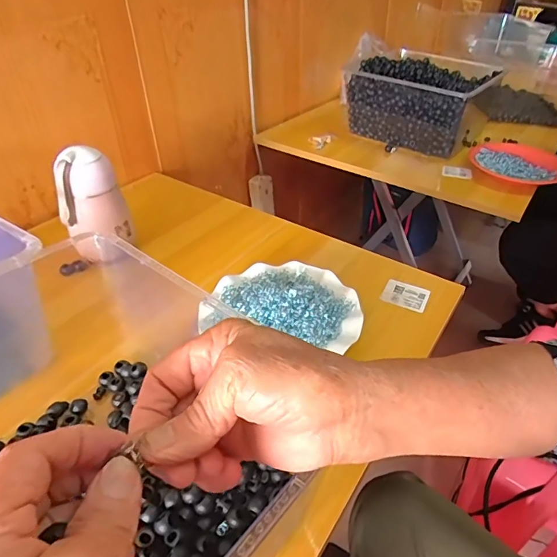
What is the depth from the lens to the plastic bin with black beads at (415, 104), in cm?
105.2
